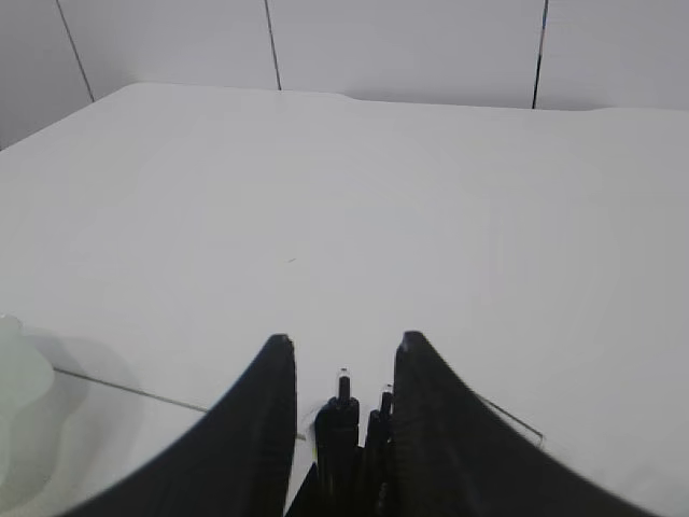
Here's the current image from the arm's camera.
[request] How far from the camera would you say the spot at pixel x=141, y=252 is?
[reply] 52.5 centimetres
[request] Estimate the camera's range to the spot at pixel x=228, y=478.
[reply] 6.6 centimetres
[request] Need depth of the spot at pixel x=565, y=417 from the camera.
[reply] 33.4 centimetres
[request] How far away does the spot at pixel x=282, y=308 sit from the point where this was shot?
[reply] 44.0 centimetres
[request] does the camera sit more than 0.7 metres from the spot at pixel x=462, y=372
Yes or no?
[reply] No
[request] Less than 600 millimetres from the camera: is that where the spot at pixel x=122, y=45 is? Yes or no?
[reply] No
